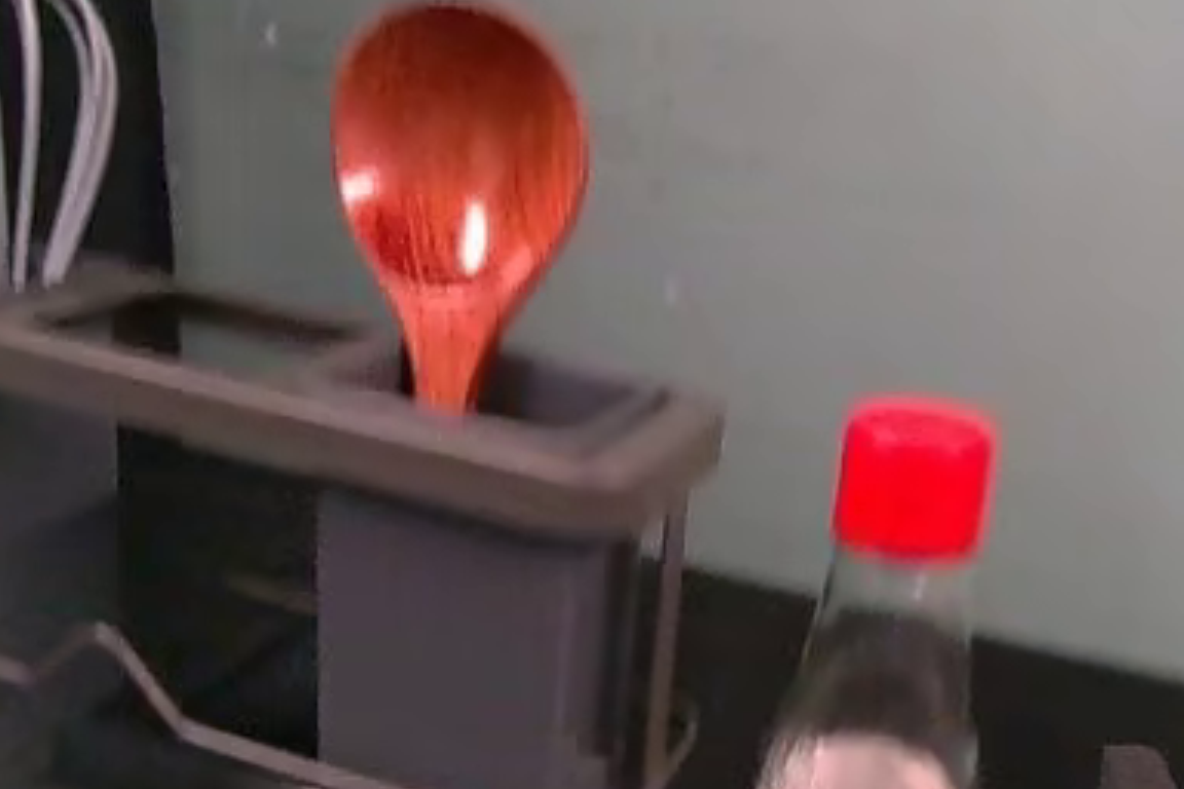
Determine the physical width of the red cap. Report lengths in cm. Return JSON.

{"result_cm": 2.7}

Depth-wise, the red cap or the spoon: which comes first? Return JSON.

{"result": "red cap"}

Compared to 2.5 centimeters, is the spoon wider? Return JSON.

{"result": true}

